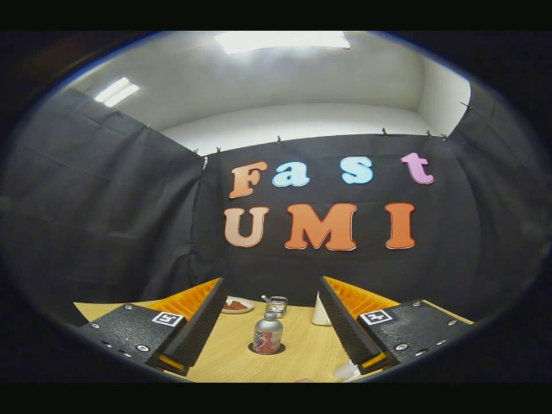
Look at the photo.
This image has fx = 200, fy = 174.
Question: Order the spot at <145, 133> and the spot at <204, 110> by distance to the camera: which is closest? Reply in plain English.
Answer: The spot at <145, 133> is nearer.

Question: Does the spot at <340, 114> lie farther from the camera than the spot at <127, 174>?
Answer: yes

Question: Please tell me the depth of the spot at <433, 210> as seen from the camera. Measure in cm. Reply in plain English.
Answer: Around 61.8cm.

Question: Depth to the spot at <365, 240>, please. Measure in cm. Reply in plain English.
Answer: Looks like 67.9cm.

